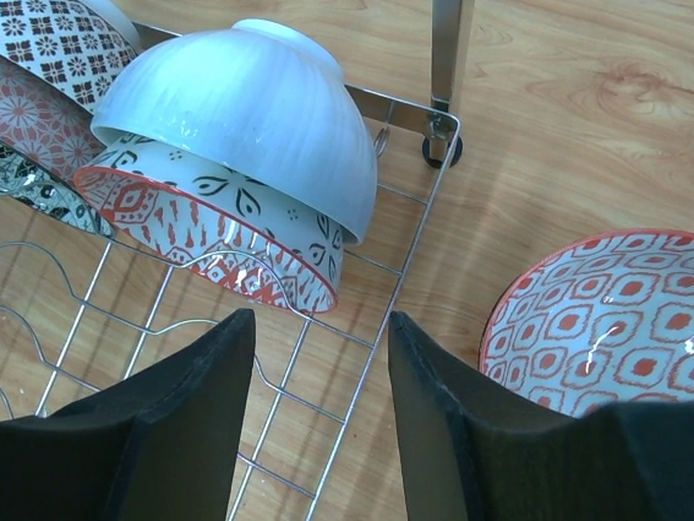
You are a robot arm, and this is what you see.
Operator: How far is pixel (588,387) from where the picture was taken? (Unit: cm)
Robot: ~22.3 cm
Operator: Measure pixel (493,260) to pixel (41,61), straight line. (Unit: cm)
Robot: ~23.8 cm
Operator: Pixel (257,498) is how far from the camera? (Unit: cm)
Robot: ~27.8 cm
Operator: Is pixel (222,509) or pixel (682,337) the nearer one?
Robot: Pixel (222,509)
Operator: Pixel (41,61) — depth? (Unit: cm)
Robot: ~18.4 cm
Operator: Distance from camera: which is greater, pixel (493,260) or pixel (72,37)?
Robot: Pixel (493,260)
